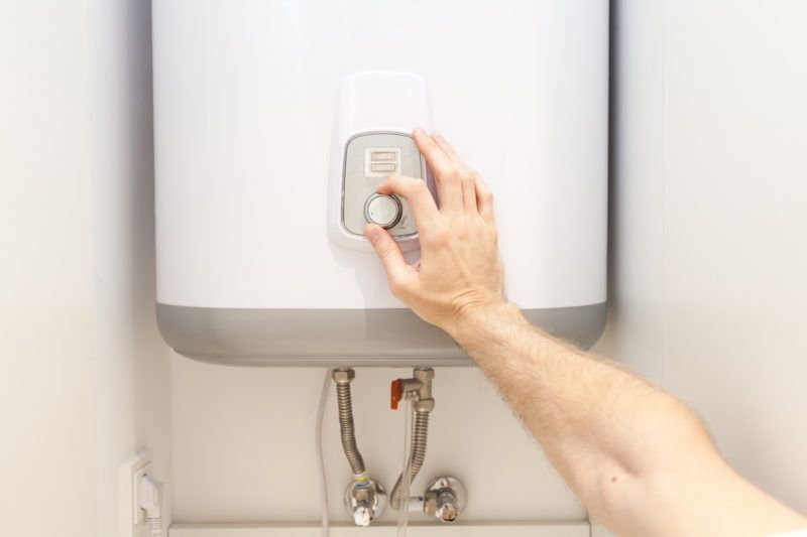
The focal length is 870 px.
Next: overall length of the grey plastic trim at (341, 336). around 17.3 inches
